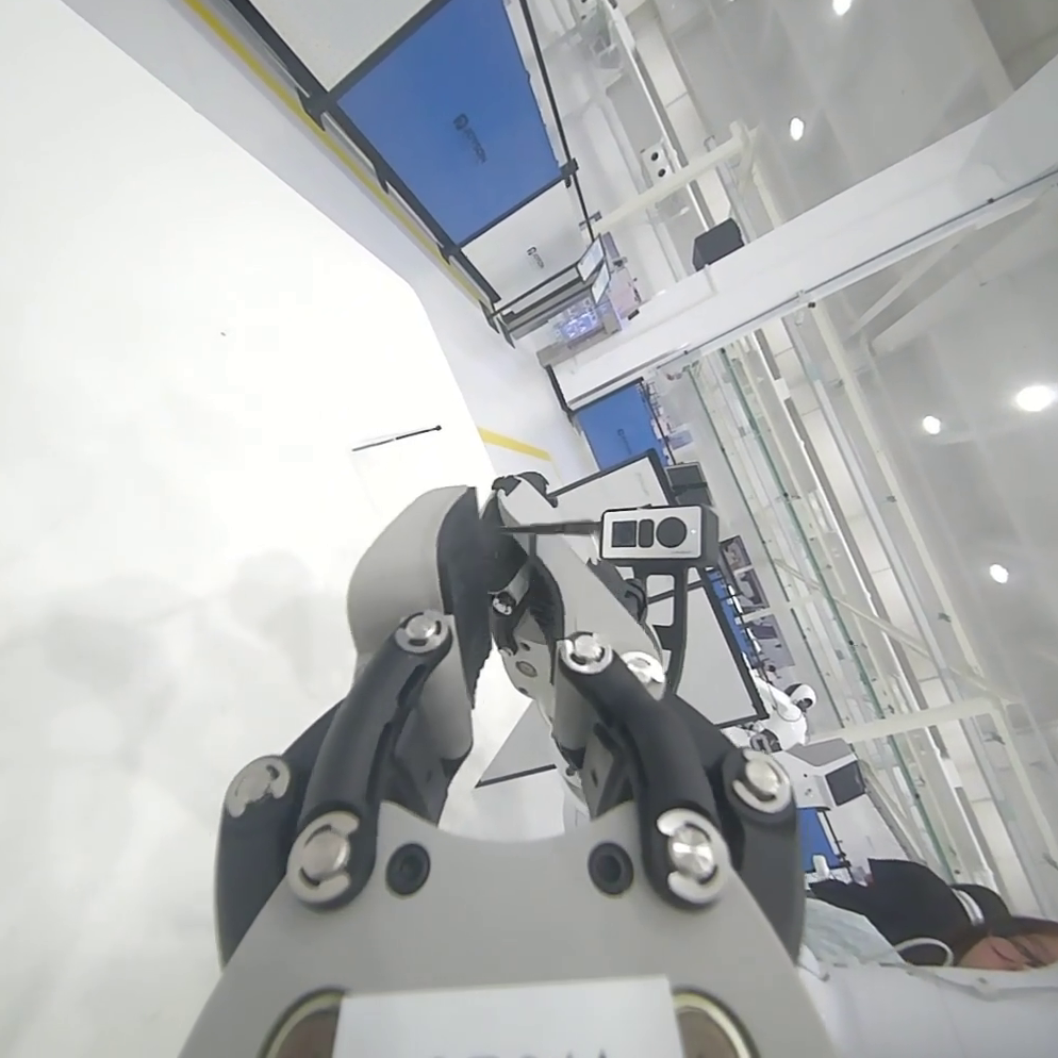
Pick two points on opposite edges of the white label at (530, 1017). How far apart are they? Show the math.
Physical size: about 3.3 cm
Endpoints: (340, 1017), (674, 1017)
Size in pixels = 674 - 340 = 334 px
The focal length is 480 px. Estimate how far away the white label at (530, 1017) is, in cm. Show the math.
Distance = focal length * physical size / size in pixels = 480 * 3.3 / 334 = 4.7 cm
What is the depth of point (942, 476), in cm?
337.0
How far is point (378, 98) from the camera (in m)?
1.98
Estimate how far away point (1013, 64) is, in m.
1.93
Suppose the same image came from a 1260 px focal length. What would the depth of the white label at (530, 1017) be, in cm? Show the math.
Distance = focal length * physical size / size in pixels = 1260 * 3.3 / 334 = 12.4 cm
